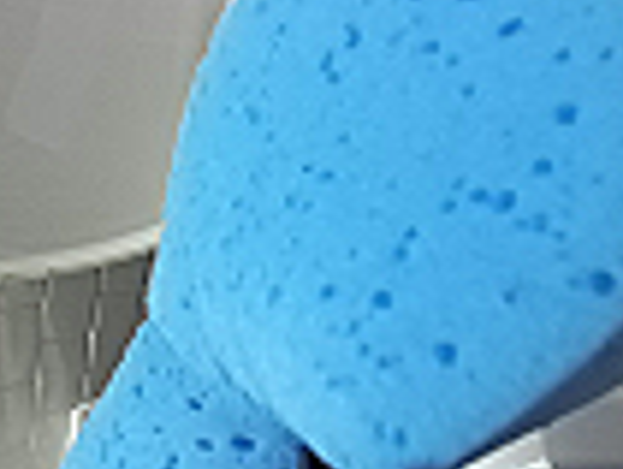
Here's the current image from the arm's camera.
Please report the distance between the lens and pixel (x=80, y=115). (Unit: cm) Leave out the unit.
36.5
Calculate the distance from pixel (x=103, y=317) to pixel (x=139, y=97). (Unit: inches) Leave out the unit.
21.2
